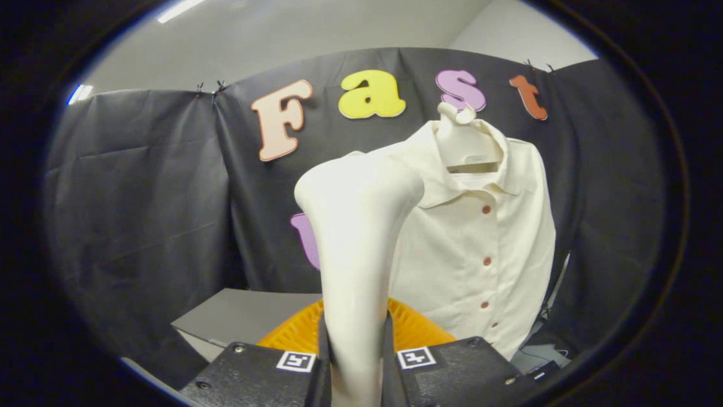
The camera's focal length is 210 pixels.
Compute the depth of the grey flat worktop near (237,316) in camera coordinates.
Answer: ~42.0 centimeters
Compute the depth of the shirt near (487,248) in camera coordinates.
Answer: ~28.2 centimeters
Compute the depth of the garment steamer near (357,254) in camera coordinates.
Answer: ~9.3 centimeters
Compute the depth of pixel (458,319) in camera coordinates.
Answer: ~28.5 centimeters
Compute the depth of pixel (429,292) in camera coordinates.
Answer: ~29.2 centimeters
Compute the depth of pixel (286,61) in camera coordinates.
Answer: ~66.7 centimeters
